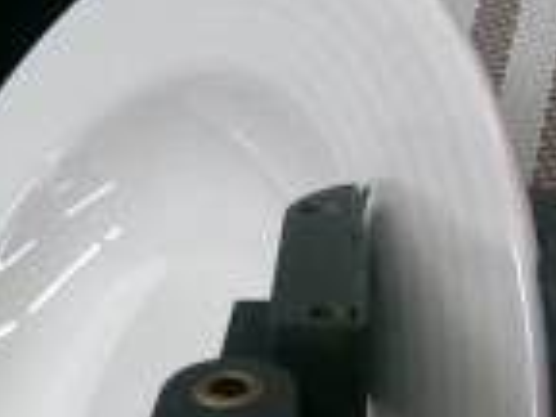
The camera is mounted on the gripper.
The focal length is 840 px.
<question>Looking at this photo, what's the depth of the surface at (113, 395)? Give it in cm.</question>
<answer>Approximately 18.7 cm</answer>
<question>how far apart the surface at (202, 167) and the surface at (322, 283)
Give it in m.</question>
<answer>Approximately 0.103 m</answer>
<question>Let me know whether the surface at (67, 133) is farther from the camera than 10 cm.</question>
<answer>Yes</answer>
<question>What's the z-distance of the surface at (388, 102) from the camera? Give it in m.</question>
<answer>Approximately 0.094 m</answer>
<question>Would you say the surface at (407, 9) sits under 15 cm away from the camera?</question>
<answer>Yes</answer>
